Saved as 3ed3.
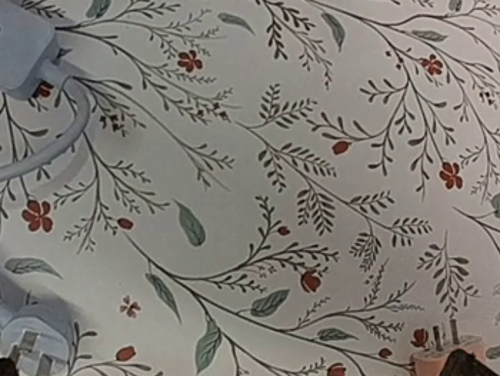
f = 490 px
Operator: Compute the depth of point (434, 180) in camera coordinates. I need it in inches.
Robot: around 11.6 inches
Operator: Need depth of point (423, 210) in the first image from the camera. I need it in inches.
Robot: around 11.4 inches
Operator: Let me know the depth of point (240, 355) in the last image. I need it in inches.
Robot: around 10.1 inches
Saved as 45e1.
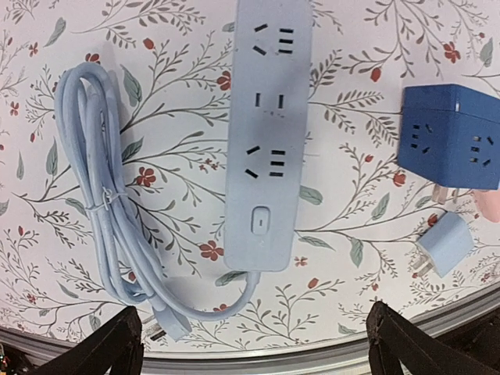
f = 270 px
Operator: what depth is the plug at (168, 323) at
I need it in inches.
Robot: around 7.1 inches
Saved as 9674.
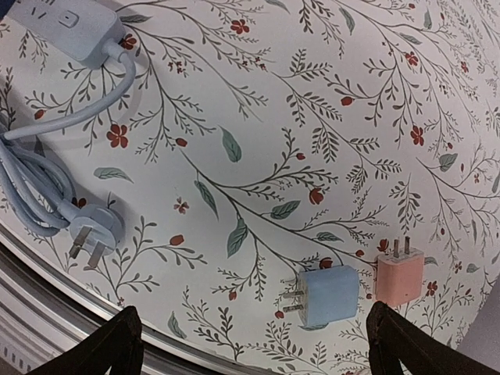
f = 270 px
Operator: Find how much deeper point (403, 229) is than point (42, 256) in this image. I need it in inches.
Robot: around 1.6 inches
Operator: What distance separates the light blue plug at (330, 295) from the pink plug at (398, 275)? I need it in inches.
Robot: around 2.5 inches
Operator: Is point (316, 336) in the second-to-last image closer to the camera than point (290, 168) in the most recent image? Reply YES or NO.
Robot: NO
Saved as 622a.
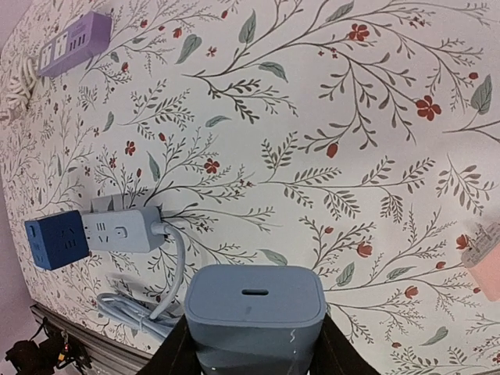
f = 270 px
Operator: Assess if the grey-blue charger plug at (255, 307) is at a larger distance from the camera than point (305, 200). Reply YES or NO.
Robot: NO
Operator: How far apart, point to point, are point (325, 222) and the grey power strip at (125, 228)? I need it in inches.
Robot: around 7.4 inches
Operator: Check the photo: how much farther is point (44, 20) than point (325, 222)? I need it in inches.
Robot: around 5.3 inches
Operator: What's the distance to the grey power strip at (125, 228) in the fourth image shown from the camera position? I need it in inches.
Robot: around 9.6 inches
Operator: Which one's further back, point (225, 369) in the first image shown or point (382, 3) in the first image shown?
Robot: point (382, 3) in the first image shown
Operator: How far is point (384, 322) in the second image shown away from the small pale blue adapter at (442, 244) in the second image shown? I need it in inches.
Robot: around 5.5 inches
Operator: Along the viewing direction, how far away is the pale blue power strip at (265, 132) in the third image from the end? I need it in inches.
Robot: around 5.7 inches
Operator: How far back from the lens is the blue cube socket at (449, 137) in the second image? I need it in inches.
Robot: around 4.6 inches
